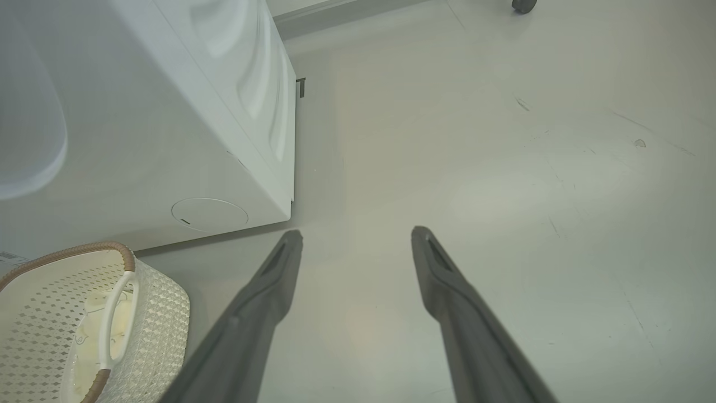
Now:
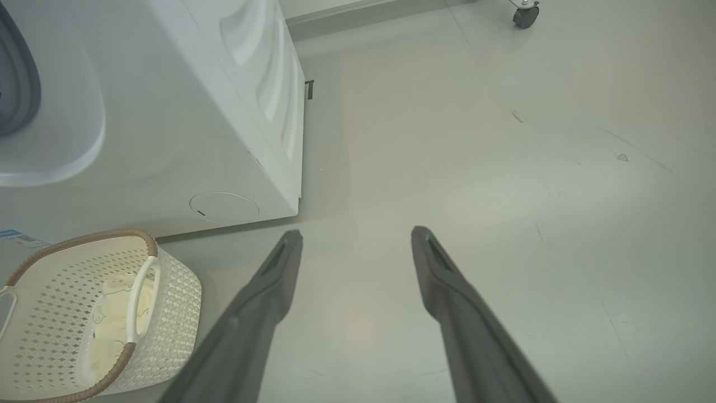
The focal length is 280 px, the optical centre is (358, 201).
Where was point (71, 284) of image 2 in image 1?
[53, 303]
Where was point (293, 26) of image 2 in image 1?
[282, 23]
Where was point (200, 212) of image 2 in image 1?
[184, 221]
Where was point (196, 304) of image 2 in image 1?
[182, 321]
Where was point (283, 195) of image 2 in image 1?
[273, 198]
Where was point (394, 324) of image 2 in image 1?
[398, 337]
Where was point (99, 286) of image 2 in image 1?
[83, 304]
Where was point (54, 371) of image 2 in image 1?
[35, 397]
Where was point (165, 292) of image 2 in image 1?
[146, 310]
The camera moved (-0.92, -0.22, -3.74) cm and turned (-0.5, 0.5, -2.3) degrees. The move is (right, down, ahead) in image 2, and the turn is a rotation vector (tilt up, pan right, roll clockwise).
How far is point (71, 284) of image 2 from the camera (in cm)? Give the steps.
In image 1: (53, 303)
Lens distortion: too large to triangulate
Depth by eye ≈ 47.0 cm
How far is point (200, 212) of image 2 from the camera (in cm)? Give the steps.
In image 1: (184, 221)
Lens distortion: small
Corrected for the turn = (184, 221) rotated by (0.5, -0.5, 2.3) degrees = (180, 212)
Shift in x = 180 - 200 = -20 px
Pixels from centre = 180 - 358 = -178 px
Depth = (focal length · move right - pixels from centre · move ahead) / shift = (280 · (-0.92) - (-178) · (-3.74)) / (-20) = (-257.6 - 665.72) / (-20) = -923.32 / (-20) = 46.2 cm
